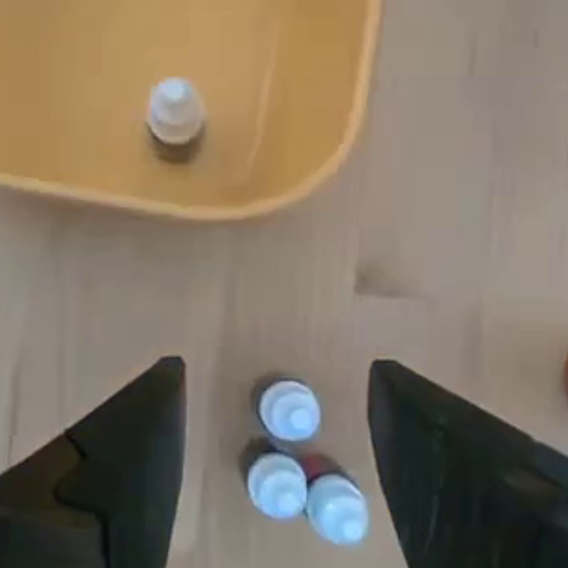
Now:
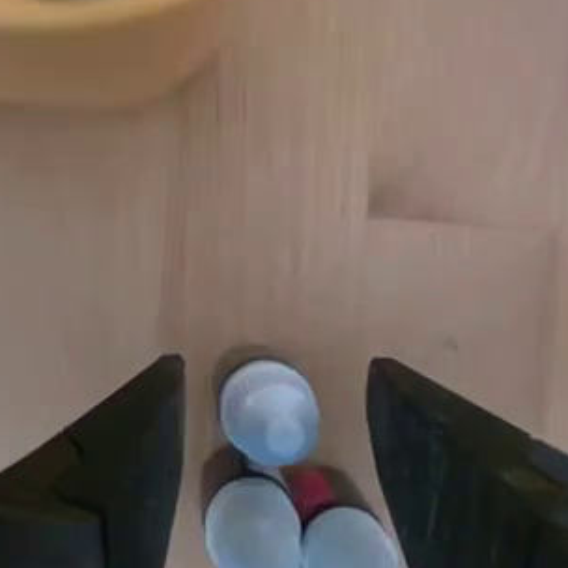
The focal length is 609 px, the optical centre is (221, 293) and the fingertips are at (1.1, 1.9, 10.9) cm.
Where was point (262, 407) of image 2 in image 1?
[285, 408]
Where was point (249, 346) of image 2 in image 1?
[277, 371]
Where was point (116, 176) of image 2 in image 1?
[193, 263]
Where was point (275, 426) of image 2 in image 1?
[294, 421]
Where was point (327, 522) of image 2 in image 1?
[324, 482]
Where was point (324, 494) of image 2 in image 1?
[324, 466]
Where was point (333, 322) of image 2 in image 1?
[332, 357]
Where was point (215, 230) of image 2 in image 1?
[257, 297]
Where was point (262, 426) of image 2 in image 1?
[286, 420]
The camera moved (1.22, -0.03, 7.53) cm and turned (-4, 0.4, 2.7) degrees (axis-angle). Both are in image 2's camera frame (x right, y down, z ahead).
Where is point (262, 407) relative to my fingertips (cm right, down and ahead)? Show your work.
Match in image 1: (285, 408)
Lens distortion: small
Without the rotation = (285, 408) rotated by (4, -0.4, -2.7) degrees = (284, 361)
Parallax in y = 361 − 407 = -46 px
Pixels from centre = 361 − 293 = 68 px
Depth = (focal length × move down − pixels from centre × move ahead) / parallax = (609 × (-0.03) − 68 × 7.53) / (-46) = (-18.27 − 512.04) / (-46) = -530.31 / (-46) = 11.5 cm
Right of the camera = (x − centre x) × depth / focal length = (262 − 221) × 11.5 / 609 = 0.8 cm
Down from the camera = (y − centre y) × depth / focal length = (407 − 293) × 11.5 / 609 = 2.2 cm
From the fingertips = (right, down, depth) − fingertips = (0.8, 2.2, 11.5) − (1.1, 1.9, 10.9) = (-0.3, 0.3, 0.6) cm
Between the fingers? yes
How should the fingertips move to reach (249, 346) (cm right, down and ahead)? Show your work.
Match in image 1: (277, 371)
Lens distortion: small
Without the rotation = (277, 371) rotated by (4, -0.4, -2.7) degrees = (275, 325)
Parallax in x = 275 − 249 = 26 px
Pixels from centre = 275 − 221 = 54 px
Depth = (focal length × move right − pixels from centre × move ahead) / parallax = (609 × 1.22 − 54 × 7.53) / 26 = (742.98 − 406.62) / 26 = 336.36 / 26 = 12.9 cm
Right of the camera = (x − centre x) × depth / focal length = (249 − 221) × 12.9 / 609 = 0.6 cm
Down from the camera = (y − centre y) × depth / focal length = (346 − 293) × 12.9 / 609 = 1.1 cm
From the fingertips = (right, down, depth) − fingertips = (0.6, 1.1, 12.9) − (1.1, 1.9, 10.9) = (-0.5, -0.8, 2.0) cm
Between the fingers? no
